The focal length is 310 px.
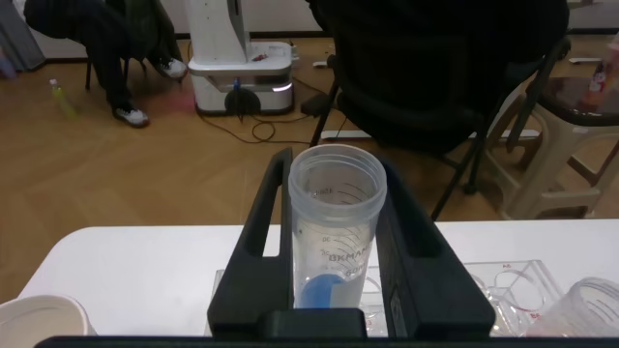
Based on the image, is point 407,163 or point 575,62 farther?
point 575,62

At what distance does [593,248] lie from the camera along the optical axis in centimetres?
31.4

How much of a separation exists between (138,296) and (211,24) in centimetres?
158.3

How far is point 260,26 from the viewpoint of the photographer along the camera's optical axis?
2909 mm

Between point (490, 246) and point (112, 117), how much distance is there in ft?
6.755

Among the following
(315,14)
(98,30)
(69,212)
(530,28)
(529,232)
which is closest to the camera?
(529,232)

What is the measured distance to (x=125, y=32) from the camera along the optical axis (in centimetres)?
156.8

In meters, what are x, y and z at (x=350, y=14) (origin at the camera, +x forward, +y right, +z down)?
(0.762, 0.113, -0.387)

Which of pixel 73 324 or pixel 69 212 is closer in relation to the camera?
pixel 73 324

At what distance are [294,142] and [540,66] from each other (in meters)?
1.087

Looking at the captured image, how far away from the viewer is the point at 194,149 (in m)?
1.598

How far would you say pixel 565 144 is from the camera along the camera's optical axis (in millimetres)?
1022

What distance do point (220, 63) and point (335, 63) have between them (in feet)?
2.930

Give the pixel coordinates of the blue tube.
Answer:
(336,226)

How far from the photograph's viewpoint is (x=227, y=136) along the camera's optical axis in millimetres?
1683

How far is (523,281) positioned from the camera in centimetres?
26.5

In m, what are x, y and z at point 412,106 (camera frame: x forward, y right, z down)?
(0.897, 0.311, -0.190)

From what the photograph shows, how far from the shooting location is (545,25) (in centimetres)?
63.6
